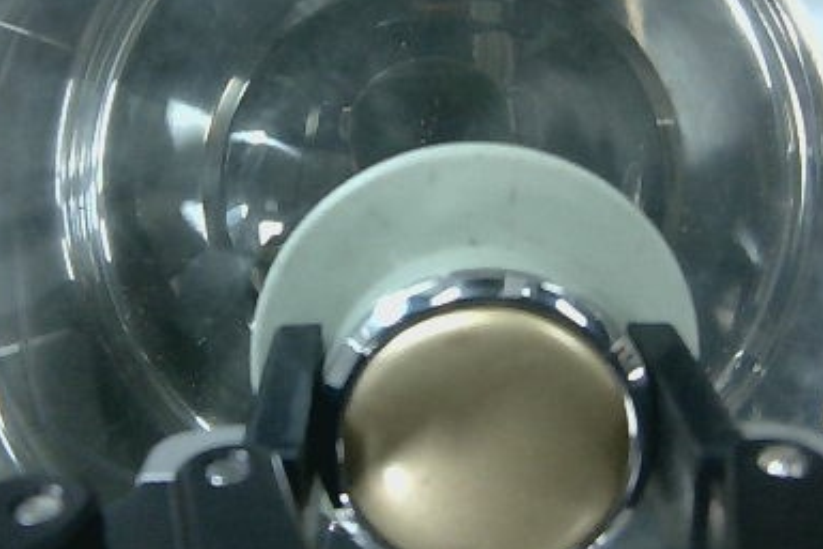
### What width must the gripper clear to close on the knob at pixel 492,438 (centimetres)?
3.6 centimetres

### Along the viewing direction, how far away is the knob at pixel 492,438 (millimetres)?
126 millimetres

